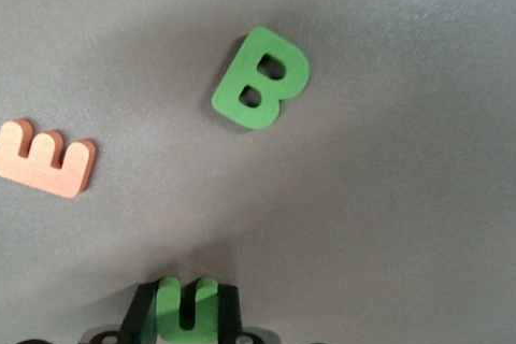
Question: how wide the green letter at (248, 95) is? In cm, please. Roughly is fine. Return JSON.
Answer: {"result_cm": 2}

